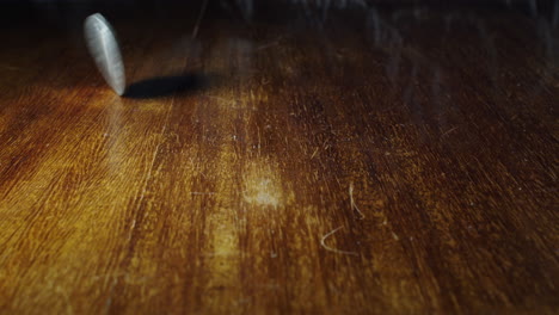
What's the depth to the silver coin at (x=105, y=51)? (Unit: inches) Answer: Somewhere near 10.2 in.
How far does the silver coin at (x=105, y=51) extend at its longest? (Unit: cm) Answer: Looks like 2.4 cm.
